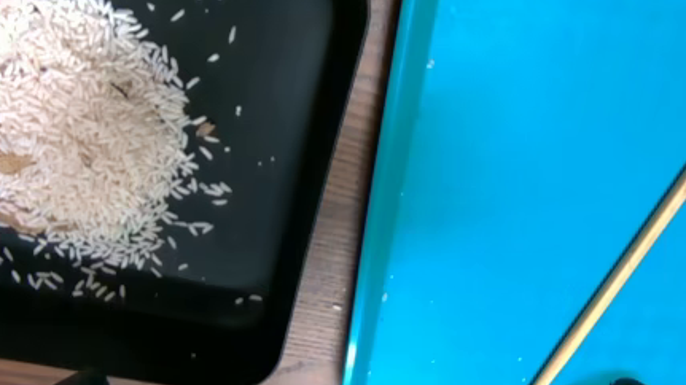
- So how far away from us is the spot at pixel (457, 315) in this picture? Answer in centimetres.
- 26.1 centimetres
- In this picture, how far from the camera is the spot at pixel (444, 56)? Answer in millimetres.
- 222 millimetres
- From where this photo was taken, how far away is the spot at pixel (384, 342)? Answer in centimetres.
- 26.3 centimetres
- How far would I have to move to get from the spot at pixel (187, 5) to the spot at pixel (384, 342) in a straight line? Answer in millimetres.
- 181 millimetres
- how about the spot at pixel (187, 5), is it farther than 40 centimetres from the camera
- no
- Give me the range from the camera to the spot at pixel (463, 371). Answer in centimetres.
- 27.2 centimetres
